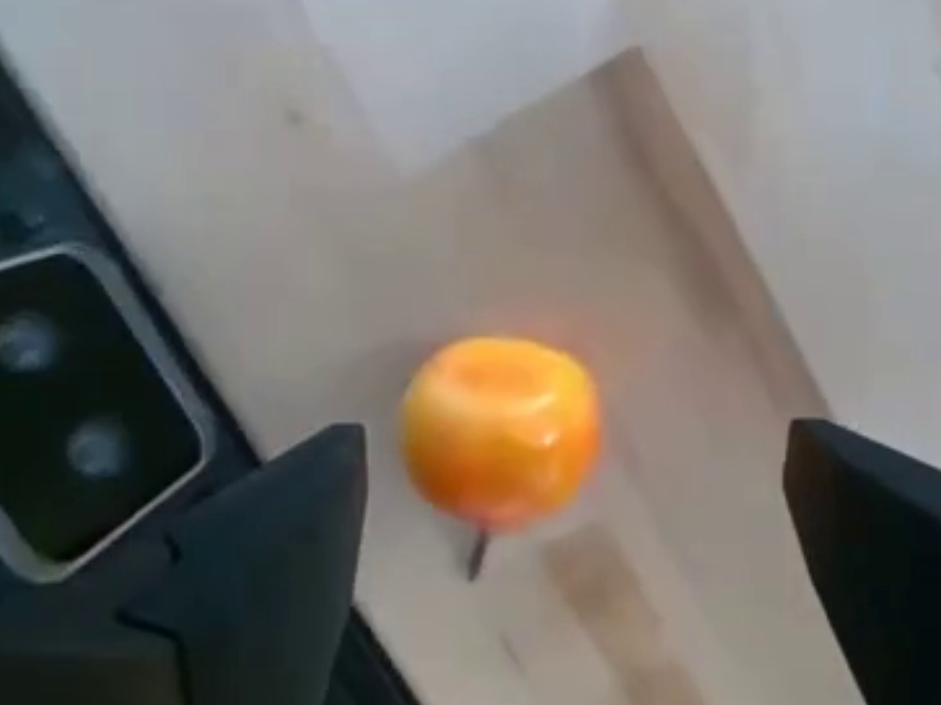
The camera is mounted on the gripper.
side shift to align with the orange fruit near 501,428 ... 0.012 m left
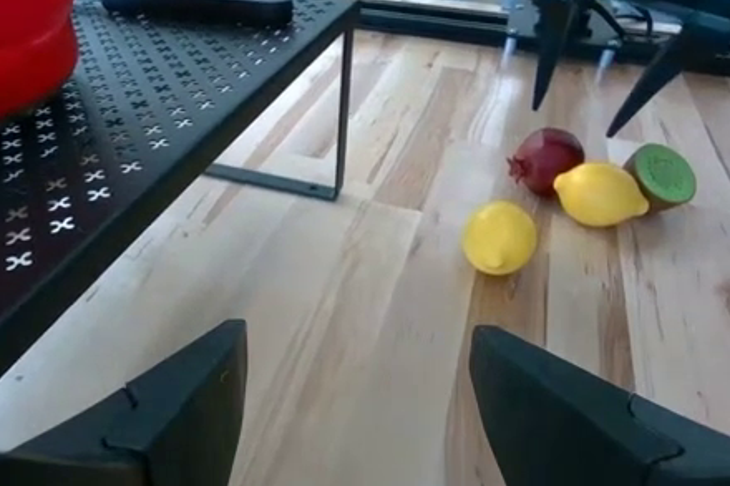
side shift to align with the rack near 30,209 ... 0.091 m left
